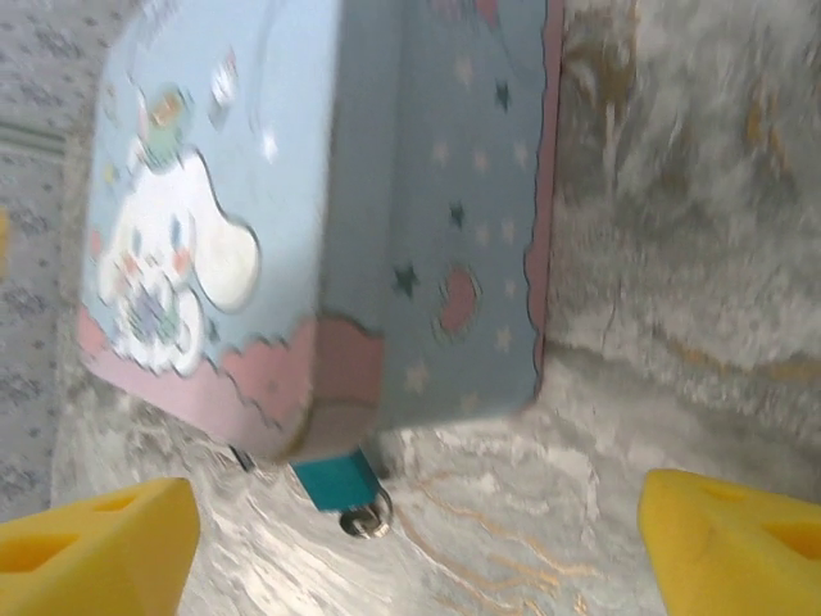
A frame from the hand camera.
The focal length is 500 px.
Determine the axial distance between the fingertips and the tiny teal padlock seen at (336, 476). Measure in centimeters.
Roughly 6 cm
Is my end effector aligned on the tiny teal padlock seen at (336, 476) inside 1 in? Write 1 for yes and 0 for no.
0
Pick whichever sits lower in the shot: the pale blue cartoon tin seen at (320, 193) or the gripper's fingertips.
The gripper's fingertips
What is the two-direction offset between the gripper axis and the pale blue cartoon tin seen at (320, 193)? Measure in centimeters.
Left by 2 cm / up by 5 cm
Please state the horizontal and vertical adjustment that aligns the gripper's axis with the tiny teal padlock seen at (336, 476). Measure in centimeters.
Left by 3 cm / down by 5 cm
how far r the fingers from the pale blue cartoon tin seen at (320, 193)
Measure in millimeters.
Roughly 58 mm
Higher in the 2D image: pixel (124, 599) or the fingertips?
The fingertips
